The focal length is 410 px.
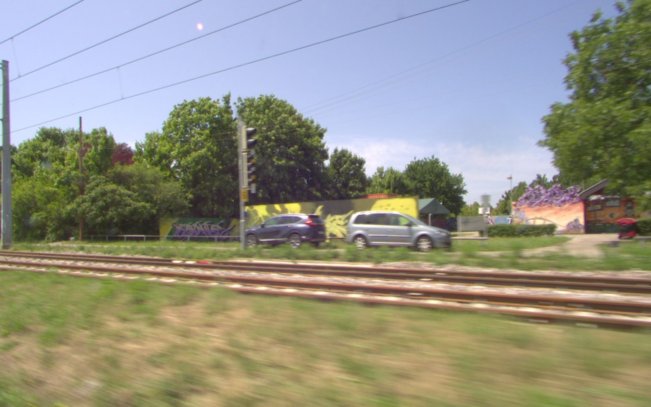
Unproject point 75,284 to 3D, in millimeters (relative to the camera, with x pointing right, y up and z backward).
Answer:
(-3766, -1178, -5845)

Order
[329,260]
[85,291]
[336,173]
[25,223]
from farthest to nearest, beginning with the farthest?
[336,173] > [25,223] > [329,260] > [85,291]

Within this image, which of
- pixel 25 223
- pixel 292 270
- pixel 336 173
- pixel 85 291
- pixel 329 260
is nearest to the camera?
pixel 85 291

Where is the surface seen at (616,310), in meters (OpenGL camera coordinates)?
(3.70, -1.31, -5.38)

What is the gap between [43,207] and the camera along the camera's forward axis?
121ft

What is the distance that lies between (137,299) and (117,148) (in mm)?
42200

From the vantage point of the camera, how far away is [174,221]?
117 ft

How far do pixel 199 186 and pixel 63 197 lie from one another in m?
12.7

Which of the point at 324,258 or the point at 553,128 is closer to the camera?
the point at 324,258

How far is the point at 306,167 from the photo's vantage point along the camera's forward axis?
1746 inches

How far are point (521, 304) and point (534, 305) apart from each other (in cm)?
17

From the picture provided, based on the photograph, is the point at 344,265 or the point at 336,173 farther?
the point at 336,173

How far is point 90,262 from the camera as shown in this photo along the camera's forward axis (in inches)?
518

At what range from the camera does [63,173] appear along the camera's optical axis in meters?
33.1

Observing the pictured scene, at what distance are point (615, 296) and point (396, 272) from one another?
4354mm

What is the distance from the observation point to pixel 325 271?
1079 cm

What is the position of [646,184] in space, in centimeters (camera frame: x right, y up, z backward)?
(1447, 78, -1950)

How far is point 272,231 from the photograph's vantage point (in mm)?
19956

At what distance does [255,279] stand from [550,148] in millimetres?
20937

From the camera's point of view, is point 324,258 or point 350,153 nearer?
point 324,258

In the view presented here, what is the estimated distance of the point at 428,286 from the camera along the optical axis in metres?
7.42

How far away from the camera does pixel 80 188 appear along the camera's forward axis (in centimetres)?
3330

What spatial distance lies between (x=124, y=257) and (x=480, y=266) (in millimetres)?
12634
